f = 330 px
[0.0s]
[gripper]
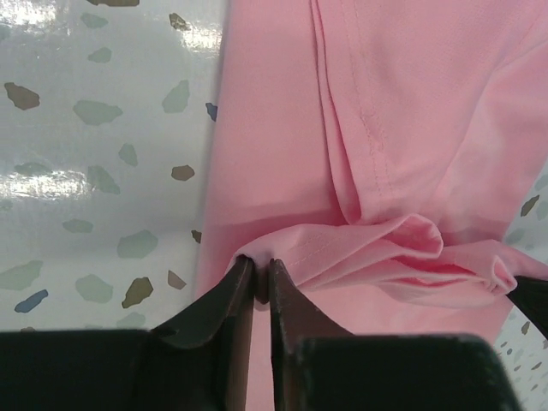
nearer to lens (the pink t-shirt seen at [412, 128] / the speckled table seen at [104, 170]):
The speckled table.
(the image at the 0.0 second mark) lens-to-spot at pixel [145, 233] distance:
0.161 meters.
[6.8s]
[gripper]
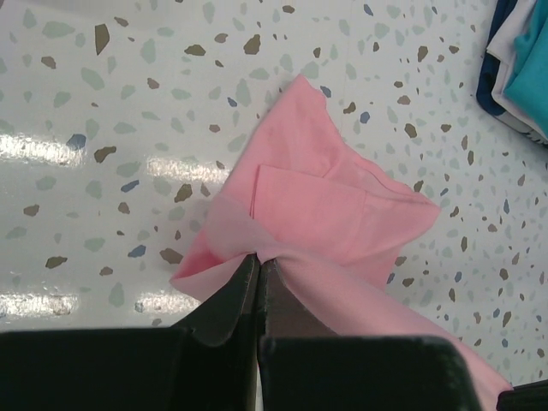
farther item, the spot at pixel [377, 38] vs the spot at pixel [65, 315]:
The spot at pixel [377, 38].
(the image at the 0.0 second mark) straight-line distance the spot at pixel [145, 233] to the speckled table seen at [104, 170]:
0.035 meters.
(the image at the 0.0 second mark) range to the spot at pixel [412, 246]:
0.190 meters.
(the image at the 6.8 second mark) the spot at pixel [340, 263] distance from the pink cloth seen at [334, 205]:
0.063 meters.
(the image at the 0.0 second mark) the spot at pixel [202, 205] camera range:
0.166 meters.
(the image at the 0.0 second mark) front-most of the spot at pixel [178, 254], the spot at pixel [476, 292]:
The spot at pixel [178, 254].
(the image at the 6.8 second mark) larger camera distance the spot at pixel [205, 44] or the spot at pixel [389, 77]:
The spot at pixel [389, 77].
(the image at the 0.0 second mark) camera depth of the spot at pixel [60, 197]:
0.142 meters.
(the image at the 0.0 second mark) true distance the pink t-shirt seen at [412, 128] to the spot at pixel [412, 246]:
0.066 meters.
